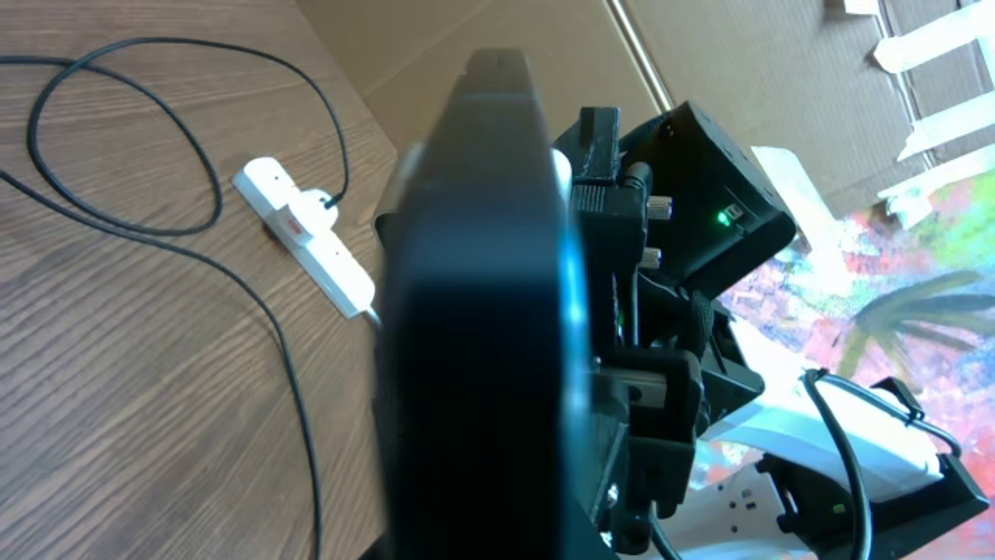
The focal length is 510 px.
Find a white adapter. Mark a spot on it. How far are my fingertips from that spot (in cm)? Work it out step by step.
Where the fingertips would meet: pixel (493, 459), depth ≈ 9.5 cm
White adapter: pixel (288, 207), depth ≈ 53.5 cm
Ahead = object depth - fingertip depth = 53.5 - 9.5 = 44.0 cm
Right of the fingertips ≈ -22.3 cm
Down from the fingertips ≈ -11.2 cm
Distance = √(ahead² + right² + down²) = √(44.0² + (-22.3)² + (-11.2)²) = 50.6 cm
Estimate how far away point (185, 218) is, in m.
0.471
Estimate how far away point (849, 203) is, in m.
0.841
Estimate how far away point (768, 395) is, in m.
0.269
